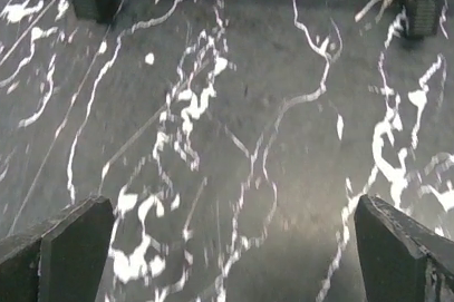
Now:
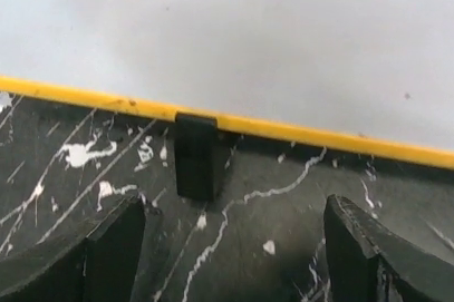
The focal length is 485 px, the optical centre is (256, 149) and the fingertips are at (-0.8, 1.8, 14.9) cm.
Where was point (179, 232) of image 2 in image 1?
[87, 55]
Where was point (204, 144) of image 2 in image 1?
out of view
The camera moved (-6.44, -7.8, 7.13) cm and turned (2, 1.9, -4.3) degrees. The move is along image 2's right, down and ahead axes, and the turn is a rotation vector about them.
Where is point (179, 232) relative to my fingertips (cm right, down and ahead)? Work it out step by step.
In image 1: (87, 55)
Lens distortion: small
Without the rotation = (87, 55) rotated by (-2, -1.9, 4.3) degrees = (77, 58)
Shift in y = 58 - 232 = -174 px
Pixels from centre = 58 - 149 = -91 px
Depth = (focal length * move down - pixels from centre * move ahead) / shift = (485 * (-7.8) - (-91) * 7.13) / (-174) = (-3783 - (-648.83)) / (-174) = -3134.17 / (-174) = 18.0 cm
Right of the camera = (x - centre x) * depth / focal length = (179 - 256) * 18.0 / 485 = -2.9 cm
Down from the camera = (y - centre y) * depth / focal length = (232 - 149) * 18.0 / 485 = 3.1 cm
From the fingertips = (right, down, depth) - fingertips = (-2.9, 3.1, 18.0) - (-0.8, 1.8, 14.9) = (-2.1, 1.3, 3.1) cm
Between the fingers? no
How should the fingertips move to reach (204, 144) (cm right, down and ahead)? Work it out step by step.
In image 1: out of view, so can't triangulate
Depth by eye ≈ 15.0 cm
Right of the camera = (x - centre x) * depth / focal length = (204 - 256) * 15.0 / 485 = -1.6 cm
Down from the camera = (y - centre y) * depth / focal length = (144 - 149) * 15.0 / 485 = -0.2 cm
From the fingertips = (right, down, depth) - fingertips = (-1.6, -0.2, 15.0) - (-0.8, 1.8, 14.9) = (-0.8, -2.0, 0.1) cm
Between the fingers? no
